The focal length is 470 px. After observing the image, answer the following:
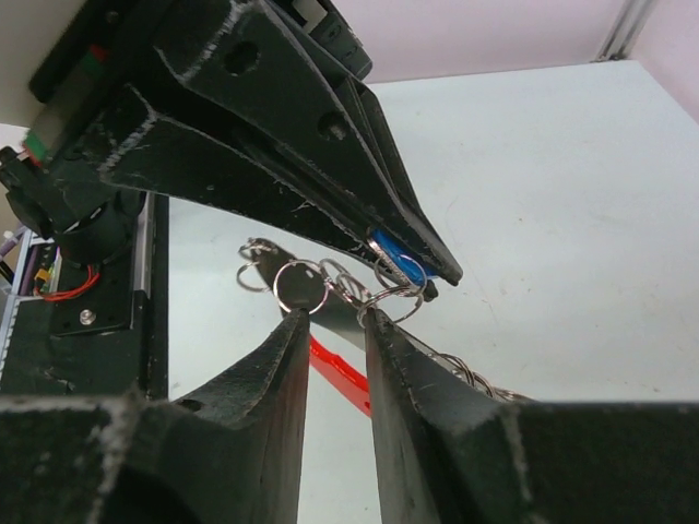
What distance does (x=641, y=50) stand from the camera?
0.729 m

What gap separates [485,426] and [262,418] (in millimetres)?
33

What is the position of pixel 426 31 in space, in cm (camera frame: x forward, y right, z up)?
(69.4, 11.3, 34.1)

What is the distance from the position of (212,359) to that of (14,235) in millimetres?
265

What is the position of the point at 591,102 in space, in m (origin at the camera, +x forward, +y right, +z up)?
(0.663, 0.339, 0.224)

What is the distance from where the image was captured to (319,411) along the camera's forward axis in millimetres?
399

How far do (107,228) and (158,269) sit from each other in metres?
0.065

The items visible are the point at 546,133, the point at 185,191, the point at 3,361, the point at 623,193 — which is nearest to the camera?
the point at 185,191

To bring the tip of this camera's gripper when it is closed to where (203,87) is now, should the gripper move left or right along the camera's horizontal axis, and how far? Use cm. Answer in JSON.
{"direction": "left", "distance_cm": 2.6}

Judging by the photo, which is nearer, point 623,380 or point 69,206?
point 69,206

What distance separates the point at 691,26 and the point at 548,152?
281 mm

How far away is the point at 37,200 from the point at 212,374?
0.199m

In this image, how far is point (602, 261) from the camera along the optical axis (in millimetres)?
503

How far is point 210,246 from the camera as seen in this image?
1.618ft

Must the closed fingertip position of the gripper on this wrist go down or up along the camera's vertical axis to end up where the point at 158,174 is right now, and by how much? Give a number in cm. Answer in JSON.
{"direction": "up", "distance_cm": 3.9}

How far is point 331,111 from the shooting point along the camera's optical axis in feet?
0.385

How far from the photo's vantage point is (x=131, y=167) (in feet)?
0.346

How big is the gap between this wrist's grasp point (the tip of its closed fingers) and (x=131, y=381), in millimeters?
321

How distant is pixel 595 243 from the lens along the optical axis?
516 mm

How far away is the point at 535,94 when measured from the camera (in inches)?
26.25

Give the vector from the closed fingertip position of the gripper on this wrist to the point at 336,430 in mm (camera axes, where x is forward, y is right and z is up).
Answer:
(241, -7, -123)

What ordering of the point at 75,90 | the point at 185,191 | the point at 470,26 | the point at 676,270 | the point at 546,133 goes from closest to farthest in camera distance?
the point at 75,90 → the point at 185,191 → the point at 676,270 → the point at 546,133 → the point at 470,26

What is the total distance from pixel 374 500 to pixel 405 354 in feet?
1.007

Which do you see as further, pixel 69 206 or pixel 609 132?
pixel 609 132

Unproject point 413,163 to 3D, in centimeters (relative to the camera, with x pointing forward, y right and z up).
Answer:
(57.6, 7.8, 12.1)

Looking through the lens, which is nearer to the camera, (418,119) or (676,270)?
(676,270)

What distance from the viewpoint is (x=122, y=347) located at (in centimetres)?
41.6
